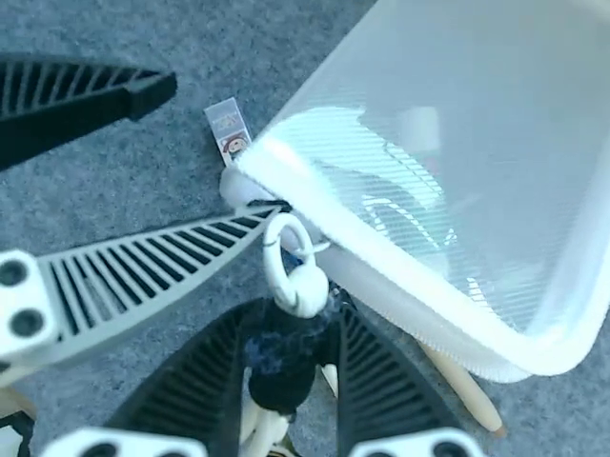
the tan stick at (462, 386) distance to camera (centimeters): 20
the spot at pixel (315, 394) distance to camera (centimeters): 21
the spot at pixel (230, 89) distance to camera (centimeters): 23
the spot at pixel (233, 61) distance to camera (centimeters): 23
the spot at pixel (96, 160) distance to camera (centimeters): 23
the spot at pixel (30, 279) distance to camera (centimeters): 9
